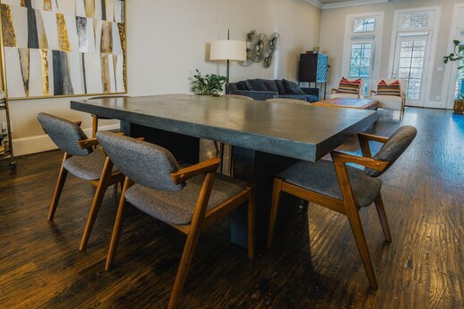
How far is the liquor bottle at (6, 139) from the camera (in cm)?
272.5
